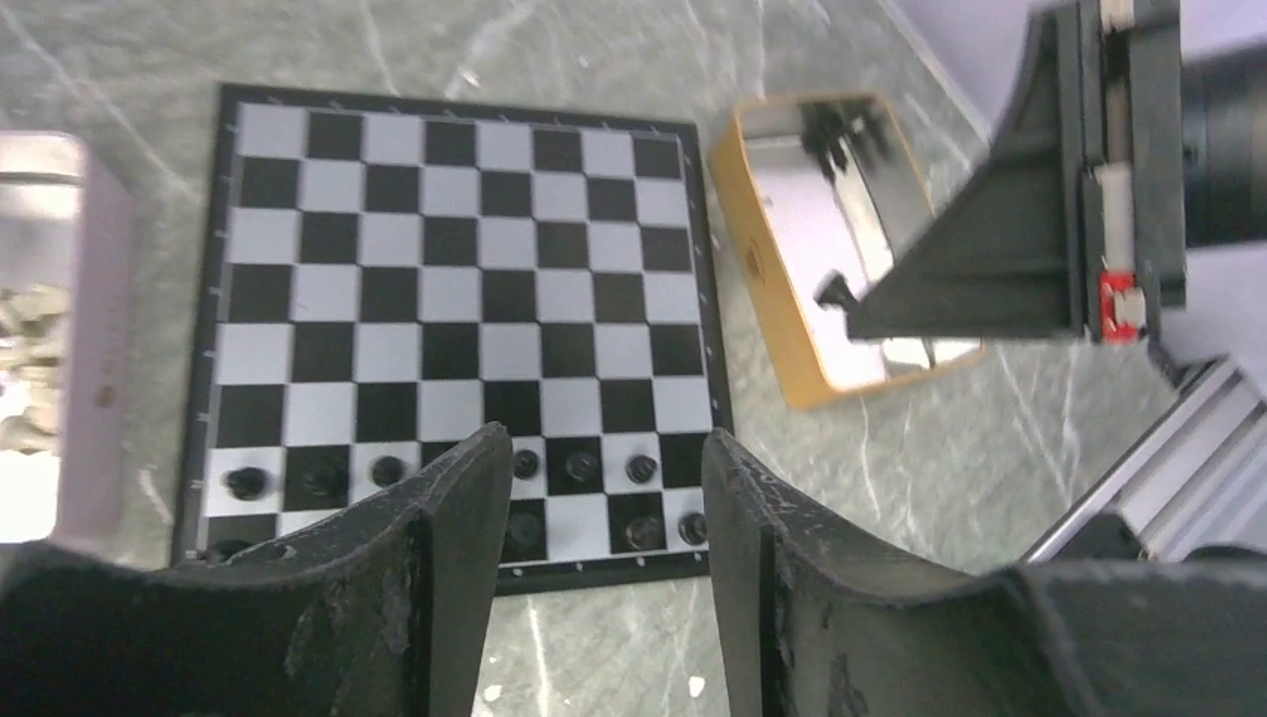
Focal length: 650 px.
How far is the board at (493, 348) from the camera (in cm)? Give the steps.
Physical size ~ 27.7 cm
Endpoints: (199, 319), (723, 371)
Apparent size = sqrt((723 - 199)**2 + (371 - 319)**2) = 527 px
Depth = focal length * physical size / apparent size = 650 * 27.7 / 527 = 34.2 cm
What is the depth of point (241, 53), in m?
0.379
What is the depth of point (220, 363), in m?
0.315
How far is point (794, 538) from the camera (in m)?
0.084
